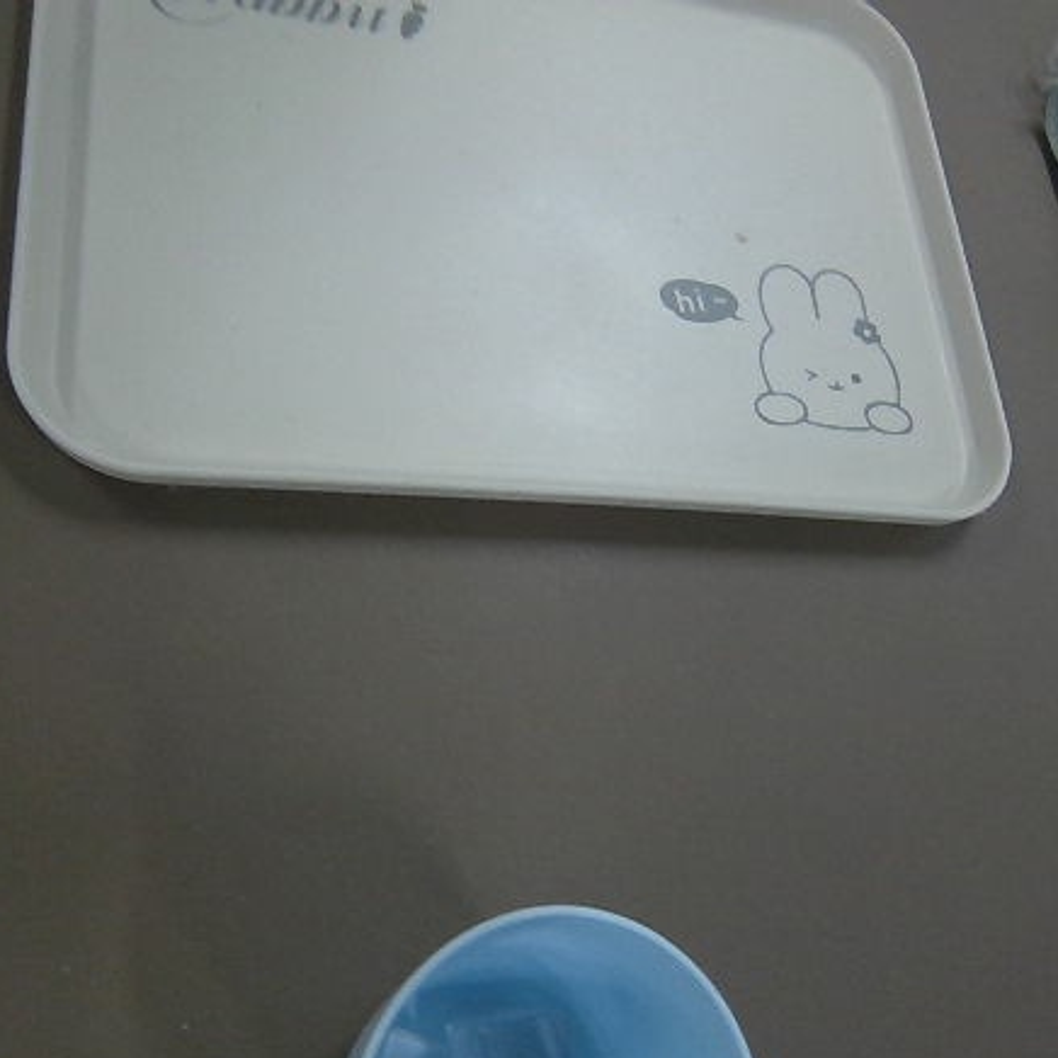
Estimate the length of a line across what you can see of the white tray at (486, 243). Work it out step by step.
Physical size ~ 33.3 cm
Opposite edges: (13, 262), (964, 262)
Size in pixels = 964 - 13 = 951 px
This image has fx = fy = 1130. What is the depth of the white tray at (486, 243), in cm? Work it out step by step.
Distance from the camera = focal length * physical size / size in pixels = 1130 * 33.3 / 951 = 39.6 cm
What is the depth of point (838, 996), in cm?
32.6
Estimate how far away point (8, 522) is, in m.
0.302
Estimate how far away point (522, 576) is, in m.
0.340
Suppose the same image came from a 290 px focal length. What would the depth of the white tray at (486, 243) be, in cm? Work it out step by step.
Distance from the camera = focal length * physical size / size in pixels = 290 * 33.3 / 951 = 10.2 cm
